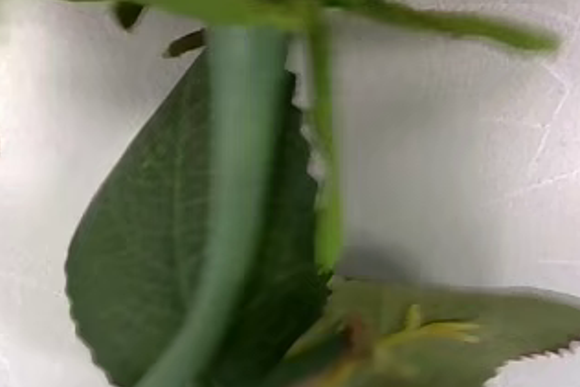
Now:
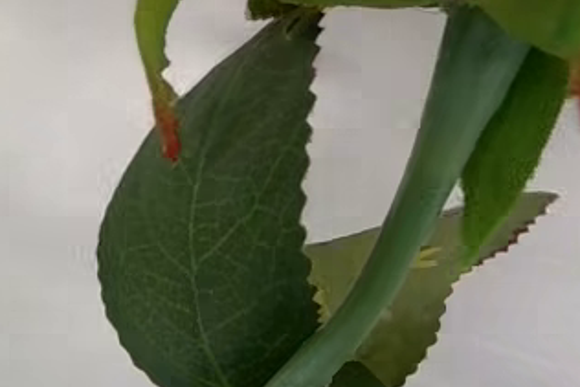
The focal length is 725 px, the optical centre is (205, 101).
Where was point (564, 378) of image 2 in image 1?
out of view
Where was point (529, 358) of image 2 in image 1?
out of view
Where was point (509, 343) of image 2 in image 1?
out of view
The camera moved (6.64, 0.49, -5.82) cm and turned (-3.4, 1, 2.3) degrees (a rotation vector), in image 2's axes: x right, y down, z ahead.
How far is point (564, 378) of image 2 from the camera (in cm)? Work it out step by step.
In image 1: out of view, so can't triangulate
Depth by eye ≈ 17.5 cm
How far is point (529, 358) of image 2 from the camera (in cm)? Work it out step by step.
In image 1: out of view, so can't triangulate
Depth by eye ≈ 17.5 cm
